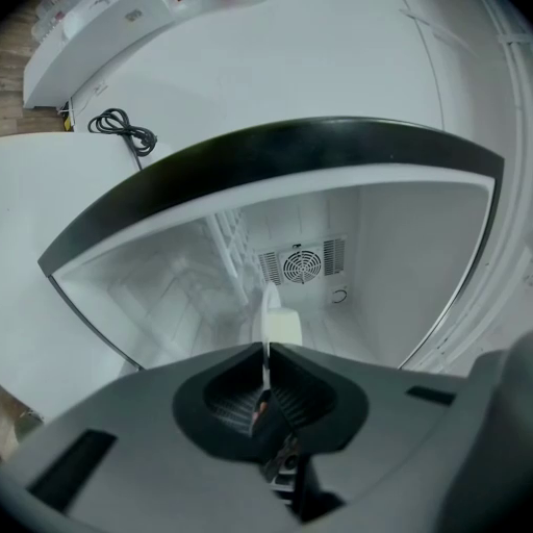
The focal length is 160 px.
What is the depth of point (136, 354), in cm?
15.8
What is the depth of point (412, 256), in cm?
16.8
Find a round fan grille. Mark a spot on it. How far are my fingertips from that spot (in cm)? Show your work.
Where the fingertips would meet: at (278, 337), depth ≈ 11.0 cm
Round fan grille: at (302, 267), depth ≈ 32.0 cm
Forward = object depth - fingertip depth = 32.0 - 11.0 = 21.0 cm
Right of the fingertips ≈ 6.4 cm
Down from the fingertips ≈ -5.0 cm
Distance = √(forward² + right² + down²) = √(21.0² + 6.4² + (-5.0)²) = 22.5 cm
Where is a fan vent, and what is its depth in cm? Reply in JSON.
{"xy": [334, 249], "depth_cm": 31.2}
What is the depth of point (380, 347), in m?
0.270
